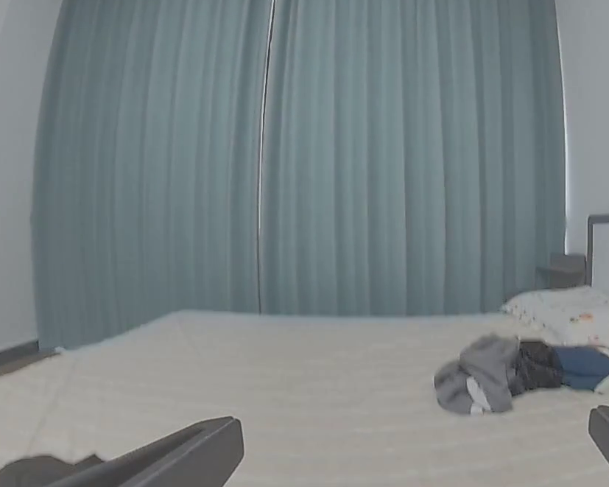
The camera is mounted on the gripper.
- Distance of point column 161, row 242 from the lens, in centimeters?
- Its depth is about 224.5 cm.
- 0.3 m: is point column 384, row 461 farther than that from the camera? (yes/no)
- yes
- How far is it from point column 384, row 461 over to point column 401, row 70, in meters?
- Around 1.927 m.
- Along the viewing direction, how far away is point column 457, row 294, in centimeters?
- Point column 457, row 294 sits about 192.8 cm away.
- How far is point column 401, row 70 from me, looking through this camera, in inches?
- 76.1 in.
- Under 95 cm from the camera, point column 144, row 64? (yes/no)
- no
